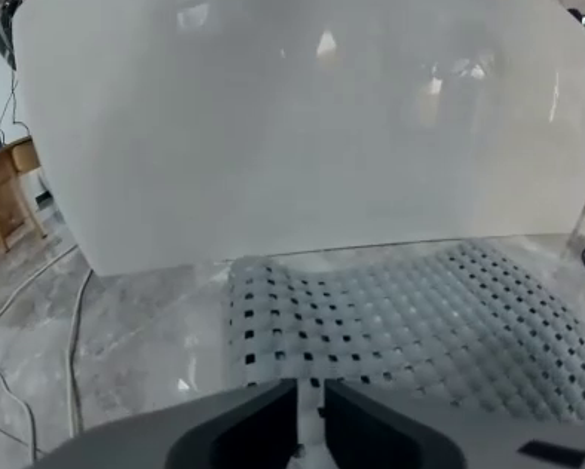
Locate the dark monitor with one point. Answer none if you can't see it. none
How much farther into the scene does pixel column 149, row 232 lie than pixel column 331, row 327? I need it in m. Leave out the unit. 0.126
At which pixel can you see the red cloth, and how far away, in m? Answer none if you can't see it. none
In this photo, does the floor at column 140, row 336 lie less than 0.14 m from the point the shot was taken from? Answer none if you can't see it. No.
